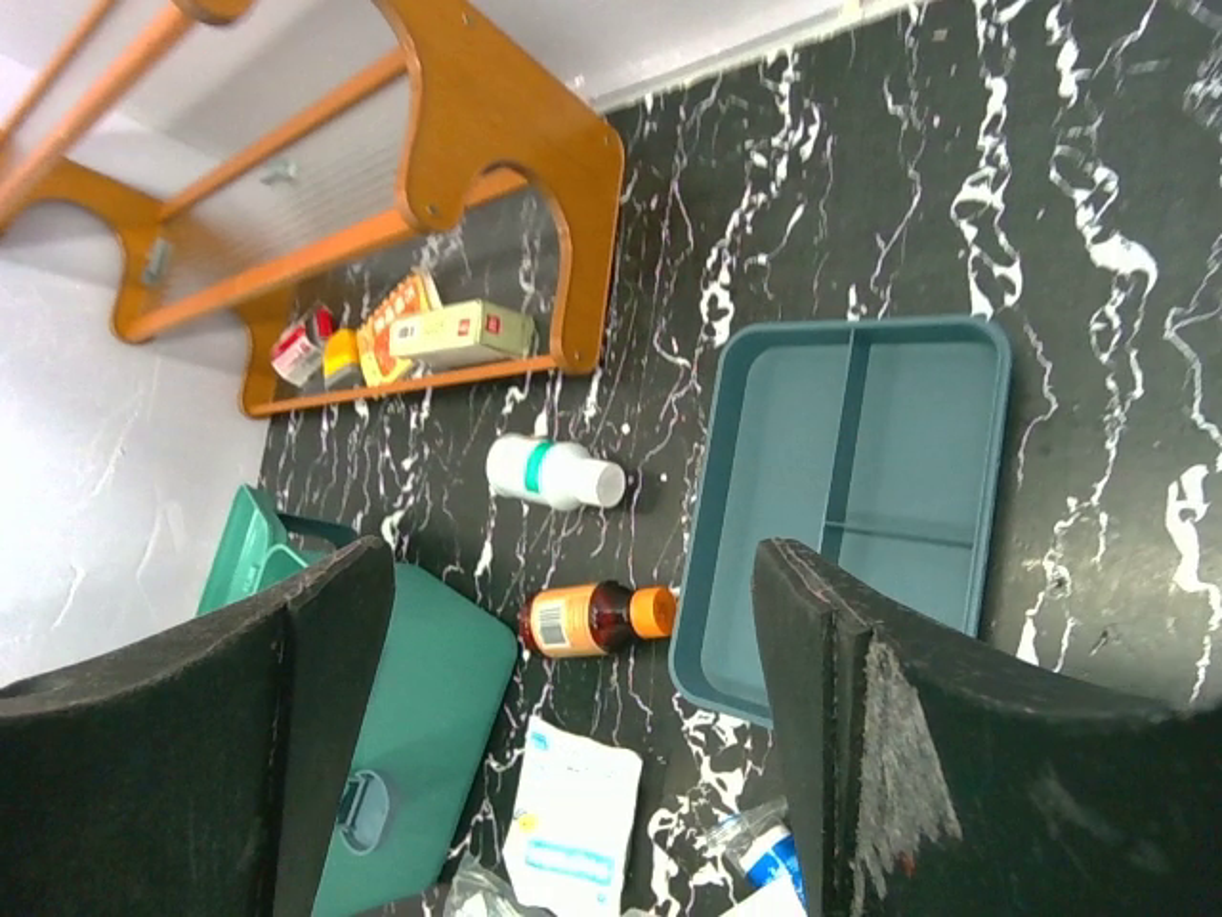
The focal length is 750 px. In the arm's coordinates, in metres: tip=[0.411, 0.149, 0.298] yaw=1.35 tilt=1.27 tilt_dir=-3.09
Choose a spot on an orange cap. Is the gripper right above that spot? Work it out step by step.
Orange cap: at (652, 610)
Going straight down, the gripper lands at: (959, 630)
Error right in the image ≈ -0.155 m
Error up in the image ≈ 0.018 m
Image right, in the arm's axes = (cos(yaw), sin(yaw)) = (cos(1.35), sin(1.35)) = (0.219, 0.976)
Image up, in the arm's axes = (-sin(yaw), cos(yaw)) = (-0.976, 0.219)
Move = error right · image right + error up · image up = -0.155 · (0.219, 0.976) + 0.018 · (-0.976, 0.219) = (-0.052, -0.147) m
New position = tip + move = (0.411, 0.149) + (-0.052, -0.147) = (0.359, 0.002) m
Distance to move = √((-0.052)² + (-0.147)²) = 0.156 m
Lined up (within 0.02 m)? 0.156 ≥ 0.02, so no
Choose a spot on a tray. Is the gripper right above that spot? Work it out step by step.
Tray: at (854, 430)
Going straight down, the gripper lands at: (959, 630)
Error right in the image ≈ -0.038 m
Error up in the image ≈ 0.107 m
Image right, in the arm's axes = (cos(yaw), sin(yaw)) = (cos(1.35), sin(1.35)) = (0.219, 0.976)
Image up, in the arm's axes = (-sin(yaw), cos(yaw)) = (-0.976, 0.219)
Move = error right · image right + error up · image up = -0.038 · (0.219, 0.976) + 0.107 · (-0.976, 0.219) = (-0.113, -0.014) m
New position = tip + move = (0.411, 0.149) + (-0.113, -0.014) = (0.298, 0.135) m
Distance to move = √((-0.113)² + (-0.014)²) = 0.114 m
Lined up (within 0.02 m)? 0.114 ≥ 0.02, so no
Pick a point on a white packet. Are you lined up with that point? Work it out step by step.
White packet: at (575, 810)
Going straight down, the gripper lands at: (959, 630)
Error right in the image ≈ -0.229 m
Error up in the image ≈ -0.098 m
Image right, in the arm's axes = (cos(yaw), sin(yaw)) = (cos(1.35), sin(1.35)) = (0.219, 0.976)
Image up, in the arm's axes = (-sin(yaw), cos(yaw)) = (-0.976, 0.219)
Move = error right · image right + error up · image up = -0.229 · (0.219, 0.976) + (-0.098) · (-0.976, 0.219) = (0.045, -0.245) m
New position = tip + move = (0.411, 0.149) + (0.045, -0.245) = (0.456, -0.096) m
Distance to move = √(0.045² + (-0.245)²) = 0.249 m
Lined up (within 0.02 m)? 0.249 ≥ 0.02, so no
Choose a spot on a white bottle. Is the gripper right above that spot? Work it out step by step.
White bottle: at (558, 476)
Going straight down, the gripper lands at: (959, 630)
Error right in the image ≈ -0.219 m
Error up in the image ≈ 0.106 m
Image right, in the arm's axes = (cos(yaw), sin(yaw)) = (cos(1.35), sin(1.35)) = (0.219, 0.976)
Image up, in the arm's axes = (-sin(yaw), cos(yaw)) = (-0.976, 0.219)
Move = error right · image right + error up · image up = -0.219 · (0.219, 0.976) + 0.106 · (-0.976, 0.219) = (-0.151, -0.191) m
New position = tip + move = (0.411, 0.149) + (-0.151, -0.191) = (0.260, -0.042) m
Distance to move = √((-0.151)² + (-0.191)²) = 0.243 m
Lined up (within 0.02 m)? 0.243 ≥ 0.02, so no
